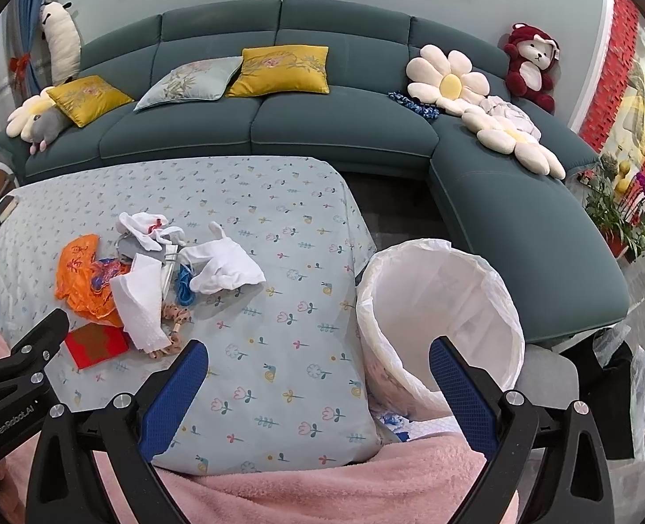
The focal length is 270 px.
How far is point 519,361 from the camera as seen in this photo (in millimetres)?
272

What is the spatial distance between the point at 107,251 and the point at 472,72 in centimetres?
178.2

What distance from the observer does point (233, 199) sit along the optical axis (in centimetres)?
46.6

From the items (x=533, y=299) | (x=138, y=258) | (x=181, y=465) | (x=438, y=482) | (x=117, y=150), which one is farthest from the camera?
(x=117, y=150)

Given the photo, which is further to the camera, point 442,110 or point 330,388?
point 442,110

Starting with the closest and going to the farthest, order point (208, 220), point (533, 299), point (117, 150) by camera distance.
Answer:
point (208, 220) < point (533, 299) < point (117, 150)

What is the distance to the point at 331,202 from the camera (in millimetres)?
480

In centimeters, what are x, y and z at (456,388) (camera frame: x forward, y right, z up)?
(8.3, 4.9, -4.6)

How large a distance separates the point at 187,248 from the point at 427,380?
1.385ft

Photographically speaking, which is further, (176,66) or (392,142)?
(176,66)

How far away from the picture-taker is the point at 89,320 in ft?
0.773

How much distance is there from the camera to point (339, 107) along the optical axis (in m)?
0.906

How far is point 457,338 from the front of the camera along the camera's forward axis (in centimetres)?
43.3

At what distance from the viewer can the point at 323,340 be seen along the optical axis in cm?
31.5

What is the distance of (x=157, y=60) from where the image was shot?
101.1cm

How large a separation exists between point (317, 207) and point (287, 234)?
84 mm

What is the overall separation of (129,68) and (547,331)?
2.164m

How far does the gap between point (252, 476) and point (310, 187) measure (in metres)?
0.465

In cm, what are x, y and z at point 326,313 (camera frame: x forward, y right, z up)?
(33.9, 0.5, -6.4)

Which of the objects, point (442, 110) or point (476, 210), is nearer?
point (476, 210)

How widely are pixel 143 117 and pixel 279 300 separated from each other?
1062mm

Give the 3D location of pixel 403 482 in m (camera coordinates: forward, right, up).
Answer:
(0.160, 0.065, -0.177)

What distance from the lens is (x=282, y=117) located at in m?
0.868
